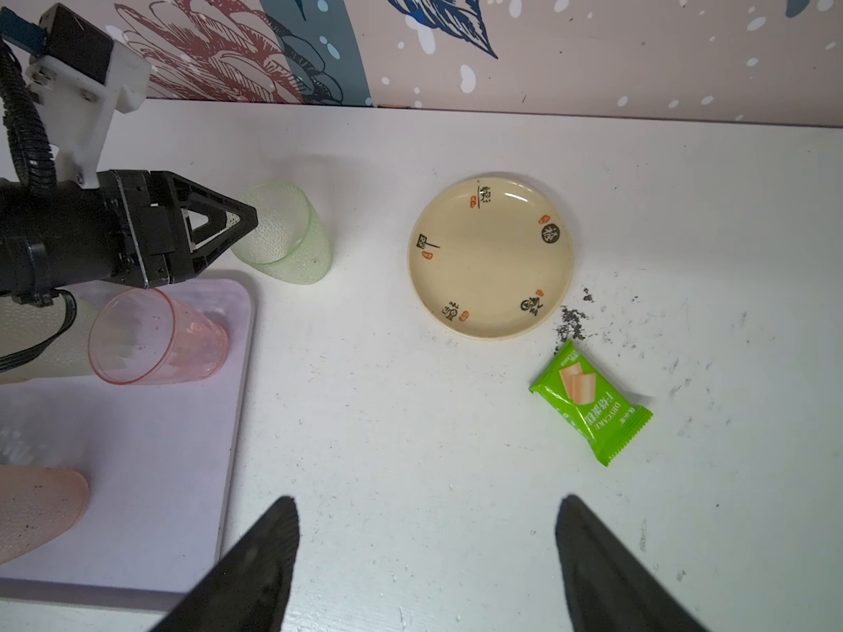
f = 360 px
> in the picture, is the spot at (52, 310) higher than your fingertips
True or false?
True
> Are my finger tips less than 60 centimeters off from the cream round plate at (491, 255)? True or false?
True
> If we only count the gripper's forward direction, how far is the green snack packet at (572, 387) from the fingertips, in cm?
17.0 centimeters
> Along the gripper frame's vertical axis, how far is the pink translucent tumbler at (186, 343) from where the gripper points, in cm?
6.3 centimeters down
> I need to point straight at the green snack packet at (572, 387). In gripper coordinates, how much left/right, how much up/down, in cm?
12.1 centimeters right, then 9.7 centimeters down
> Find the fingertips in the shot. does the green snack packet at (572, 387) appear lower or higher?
Higher
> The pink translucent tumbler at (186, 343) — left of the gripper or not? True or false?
True
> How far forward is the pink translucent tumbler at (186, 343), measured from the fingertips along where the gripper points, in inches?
7.2 inches
